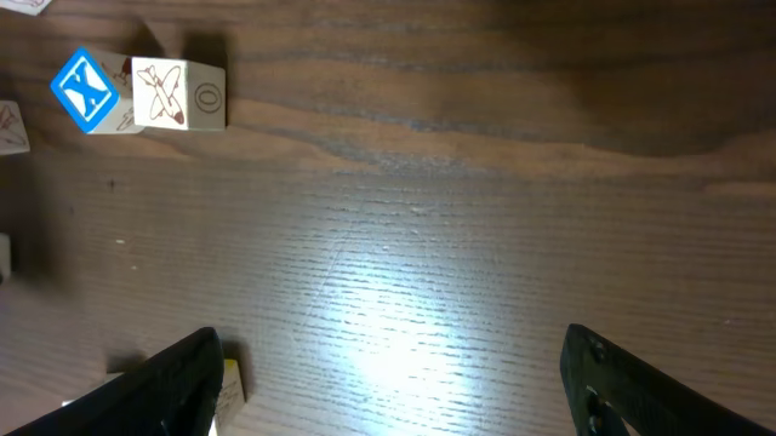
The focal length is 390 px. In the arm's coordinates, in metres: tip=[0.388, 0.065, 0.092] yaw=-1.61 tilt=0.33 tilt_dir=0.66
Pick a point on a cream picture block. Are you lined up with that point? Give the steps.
Cream picture block: pixel (178, 92)
Going straight down, the gripper lands at: (429, 251)
Offset right in the picture ≈ -0.109 m
Offset up in the picture ≈ 0.074 m
Picture right, in the arm's axes = (cos(yaw), sin(yaw)) = (cos(-1.61), sin(-1.61)) = (-0.039, -0.999)
Picture up, in the arm's axes = (-sin(yaw), cos(yaw)) = (0.999, -0.039)
Move = offset right × picture right + offset up × picture up = -0.109 × (-0.039, -0.999) + 0.074 × (0.999, -0.039) = (0.078, 0.106) m
Goal = tip + move = (0.388, 0.065) + (0.078, 0.106) = (0.466, 0.171) m
Length of the move = √(0.078² + 0.106²) = 0.132 m
Lined up (within 0.02 m)? 0.132 ≥ 0.02, so no
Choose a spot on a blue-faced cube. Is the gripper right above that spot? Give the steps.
Blue-faced cube: pixel (92, 80)
Going straight down, the gripper lands at: (429, 251)
Offset right in the picture ≈ -0.155 m
Offset up in the picture ≈ 0.080 m
Picture right, in the arm's axes = (cos(yaw), sin(yaw)) = (cos(-1.61), sin(-1.61)) = (-0.039, -0.999)
Picture up, in the arm's axes = (-sin(yaw), cos(yaw)) = (0.999, -0.039)
Move = offset right × picture right + offset up × picture up = -0.155 × (-0.039, -0.999) + 0.080 × (0.999, -0.039) = (0.086, 0.152) m
Goal = tip + move = (0.388, 0.065) + (0.086, 0.152) = (0.474, 0.217) m
Length of the move = √(0.086² + 0.152²) = 0.175 m
Lined up (within 0.02 m)? 0.175 ≥ 0.02, so no
